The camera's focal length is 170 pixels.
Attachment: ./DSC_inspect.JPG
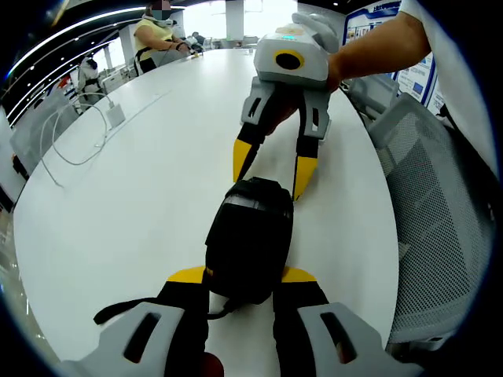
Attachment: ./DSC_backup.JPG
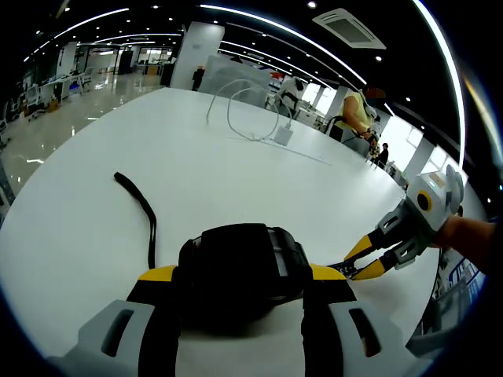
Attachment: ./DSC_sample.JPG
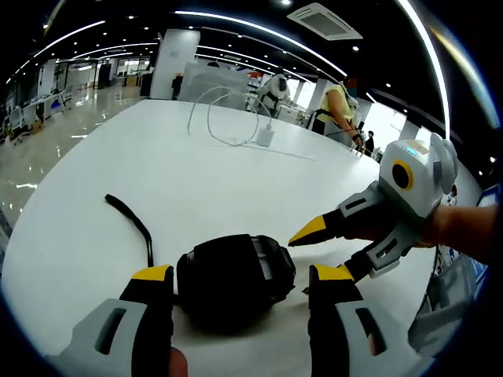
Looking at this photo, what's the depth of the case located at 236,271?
8.5 cm.
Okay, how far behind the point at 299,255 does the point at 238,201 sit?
6.1 cm.
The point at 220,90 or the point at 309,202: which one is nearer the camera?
The point at 309,202.
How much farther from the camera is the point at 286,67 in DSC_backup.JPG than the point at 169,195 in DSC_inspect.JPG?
492.7 cm.
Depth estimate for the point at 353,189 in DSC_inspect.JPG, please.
20.7 cm.
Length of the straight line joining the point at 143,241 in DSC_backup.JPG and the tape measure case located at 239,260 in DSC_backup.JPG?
12.0 cm.
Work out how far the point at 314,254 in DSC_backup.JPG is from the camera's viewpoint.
20.6 cm.
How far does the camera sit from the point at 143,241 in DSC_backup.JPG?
13.9 cm.
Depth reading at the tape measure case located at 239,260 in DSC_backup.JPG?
7.8 cm.
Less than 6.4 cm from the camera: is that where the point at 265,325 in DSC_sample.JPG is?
No.
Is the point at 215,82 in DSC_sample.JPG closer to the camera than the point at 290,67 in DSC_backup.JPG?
Yes.
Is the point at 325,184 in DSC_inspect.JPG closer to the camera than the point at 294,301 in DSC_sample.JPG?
No.
